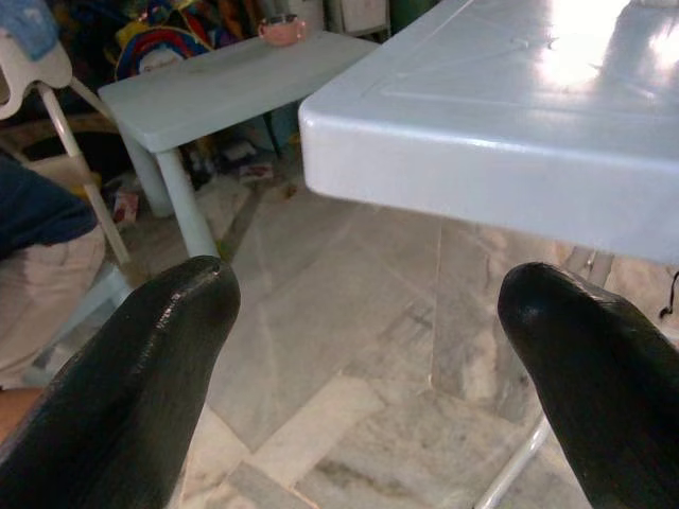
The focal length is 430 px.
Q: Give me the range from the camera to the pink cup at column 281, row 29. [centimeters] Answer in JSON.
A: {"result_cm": 134.1}
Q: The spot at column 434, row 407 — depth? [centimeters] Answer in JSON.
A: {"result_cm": 88.0}
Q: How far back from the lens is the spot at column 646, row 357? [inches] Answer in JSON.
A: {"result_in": 2.5}
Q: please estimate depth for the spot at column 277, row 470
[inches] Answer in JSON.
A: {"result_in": 32.3}
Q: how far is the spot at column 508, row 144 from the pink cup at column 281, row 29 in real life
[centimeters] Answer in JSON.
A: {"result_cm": 137.6}
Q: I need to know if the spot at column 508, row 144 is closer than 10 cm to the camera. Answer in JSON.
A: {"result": false}
